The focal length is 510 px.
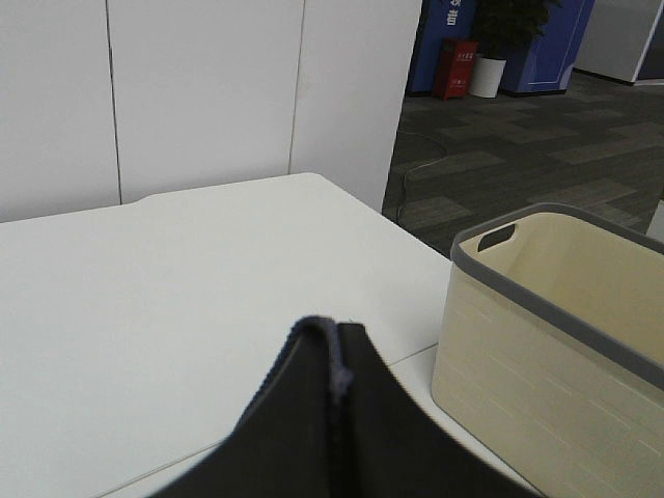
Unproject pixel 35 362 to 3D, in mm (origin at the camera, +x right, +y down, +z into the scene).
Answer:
(-344, 159, 604)

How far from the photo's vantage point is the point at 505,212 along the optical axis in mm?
2879

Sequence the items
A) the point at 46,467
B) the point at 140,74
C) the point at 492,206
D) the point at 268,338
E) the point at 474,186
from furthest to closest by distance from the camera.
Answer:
the point at 474,186 → the point at 492,206 → the point at 140,74 → the point at 268,338 → the point at 46,467

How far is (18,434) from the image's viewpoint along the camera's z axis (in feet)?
1.702

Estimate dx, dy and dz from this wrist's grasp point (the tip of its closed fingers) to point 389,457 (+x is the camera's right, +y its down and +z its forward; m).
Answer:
(0.008, -0.001, -0.053)

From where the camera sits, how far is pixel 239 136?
110.3 centimetres

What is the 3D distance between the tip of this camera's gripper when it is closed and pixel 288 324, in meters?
0.607

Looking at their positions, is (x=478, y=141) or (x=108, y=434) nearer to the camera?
(x=108, y=434)

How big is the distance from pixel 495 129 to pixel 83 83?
392.8 centimetres

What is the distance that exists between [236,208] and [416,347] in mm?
477

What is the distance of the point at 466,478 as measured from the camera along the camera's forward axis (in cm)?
6.2

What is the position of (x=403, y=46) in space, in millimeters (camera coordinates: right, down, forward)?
(187, -463, 1320)

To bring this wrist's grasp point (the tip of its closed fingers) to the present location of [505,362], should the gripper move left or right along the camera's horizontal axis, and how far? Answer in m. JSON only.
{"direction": "right", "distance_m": 0.175}

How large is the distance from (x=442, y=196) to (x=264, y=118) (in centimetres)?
201.3

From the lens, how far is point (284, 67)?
3.627 feet

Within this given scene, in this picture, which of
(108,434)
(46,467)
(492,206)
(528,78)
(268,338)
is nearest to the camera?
(46,467)

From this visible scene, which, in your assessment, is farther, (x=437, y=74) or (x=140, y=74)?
(x=437, y=74)

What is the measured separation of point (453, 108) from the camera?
15.575 ft

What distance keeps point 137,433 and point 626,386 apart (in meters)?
0.464

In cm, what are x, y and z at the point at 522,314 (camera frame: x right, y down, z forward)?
(18.1, 8.3, 48.4)

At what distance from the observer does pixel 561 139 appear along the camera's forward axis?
424.9 centimetres

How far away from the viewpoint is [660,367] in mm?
404

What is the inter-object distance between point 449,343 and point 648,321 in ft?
0.844

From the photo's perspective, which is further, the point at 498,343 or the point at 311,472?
the point at 498,343

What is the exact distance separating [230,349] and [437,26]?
4.629 m

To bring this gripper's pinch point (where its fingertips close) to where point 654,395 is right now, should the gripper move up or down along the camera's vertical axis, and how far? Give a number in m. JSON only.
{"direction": "down", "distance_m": 0.103}

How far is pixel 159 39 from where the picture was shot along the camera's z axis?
91.7cm
